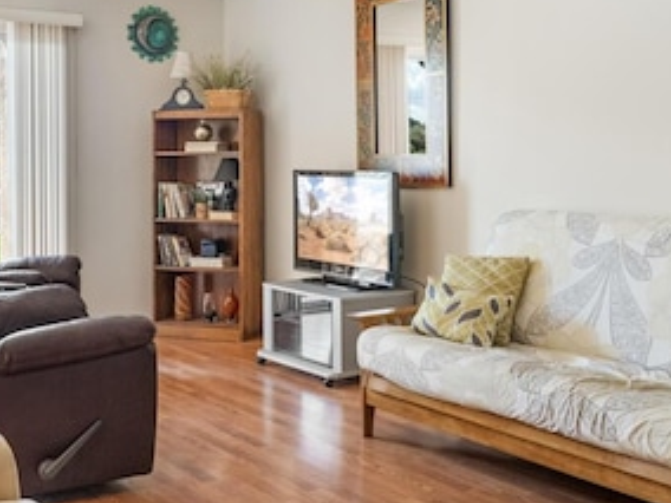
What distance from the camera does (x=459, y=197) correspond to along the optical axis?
5041 millimetres

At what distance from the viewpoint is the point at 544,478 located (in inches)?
144

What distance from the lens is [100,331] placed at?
3439 millimetres

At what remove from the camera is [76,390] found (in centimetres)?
340

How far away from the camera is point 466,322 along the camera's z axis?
156 inches

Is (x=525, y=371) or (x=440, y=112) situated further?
(x=440, y=112)

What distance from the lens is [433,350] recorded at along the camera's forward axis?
3.79 meters

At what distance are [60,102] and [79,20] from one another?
56 centimetres

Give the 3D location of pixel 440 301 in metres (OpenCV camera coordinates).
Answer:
(0.45, 0.21, 4.08)

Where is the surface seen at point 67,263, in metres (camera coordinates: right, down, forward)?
(-1.48, 0.06, 5.32)

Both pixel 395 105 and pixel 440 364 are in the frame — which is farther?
pixel 395 105

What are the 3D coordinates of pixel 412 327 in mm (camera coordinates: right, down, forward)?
(335, 323, 4175)

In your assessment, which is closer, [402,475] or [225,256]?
[402,475]

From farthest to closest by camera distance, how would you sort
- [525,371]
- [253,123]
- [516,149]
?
[253,123], [516,149], [525,371]

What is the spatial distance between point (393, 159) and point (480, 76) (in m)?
0.80

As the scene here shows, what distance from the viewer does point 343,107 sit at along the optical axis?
5787mm

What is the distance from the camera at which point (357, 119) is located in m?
5.61

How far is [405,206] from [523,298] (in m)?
1.40

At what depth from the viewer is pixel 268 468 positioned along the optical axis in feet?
12.4

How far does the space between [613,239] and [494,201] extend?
0.99m

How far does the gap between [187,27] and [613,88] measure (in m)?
3.55

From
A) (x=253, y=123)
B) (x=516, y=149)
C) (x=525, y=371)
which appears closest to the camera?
(x=525, y=371)

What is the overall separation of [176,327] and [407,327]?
252cm
